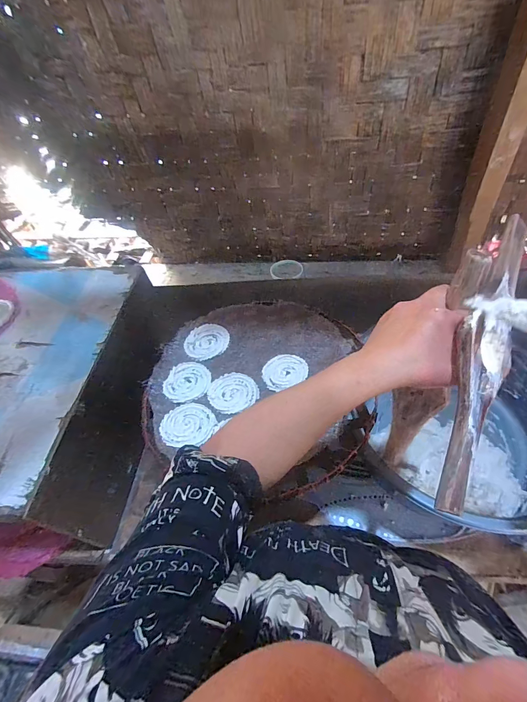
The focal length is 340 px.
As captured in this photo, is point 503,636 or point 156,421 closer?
point 503,636

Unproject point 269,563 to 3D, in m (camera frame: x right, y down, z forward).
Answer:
(0.006, 0.175, 0.272)

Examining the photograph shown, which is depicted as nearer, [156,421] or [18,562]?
[156,421]

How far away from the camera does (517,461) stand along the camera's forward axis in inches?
24.14

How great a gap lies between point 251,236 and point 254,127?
0.268 metres

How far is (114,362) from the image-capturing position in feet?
2.092

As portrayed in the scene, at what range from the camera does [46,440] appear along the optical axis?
1.726 ft

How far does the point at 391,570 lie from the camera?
0.952 feet

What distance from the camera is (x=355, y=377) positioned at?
289 millimetres

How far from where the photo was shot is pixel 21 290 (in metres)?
0.773

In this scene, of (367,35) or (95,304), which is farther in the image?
(95,304)

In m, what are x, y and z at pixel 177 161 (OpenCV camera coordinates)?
(-0.188, -0.421, 0.790)

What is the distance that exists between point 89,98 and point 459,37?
67.0 centimetres

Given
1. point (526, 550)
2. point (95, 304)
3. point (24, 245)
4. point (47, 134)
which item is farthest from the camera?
point (24, 245)

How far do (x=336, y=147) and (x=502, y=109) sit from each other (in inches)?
11.32

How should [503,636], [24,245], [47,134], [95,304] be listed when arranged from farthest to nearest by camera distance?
[24,245], [47,134], [95,304], [503,636]

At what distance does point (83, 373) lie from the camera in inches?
23.88

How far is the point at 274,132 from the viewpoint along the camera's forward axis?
695 mm

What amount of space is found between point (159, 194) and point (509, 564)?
1054 millimetres

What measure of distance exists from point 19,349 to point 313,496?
0.617 meters

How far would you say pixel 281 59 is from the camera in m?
0.599

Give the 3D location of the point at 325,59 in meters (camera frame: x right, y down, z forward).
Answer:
(0.107, -0.490, 0.584)

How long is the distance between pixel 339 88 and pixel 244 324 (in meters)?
0.454
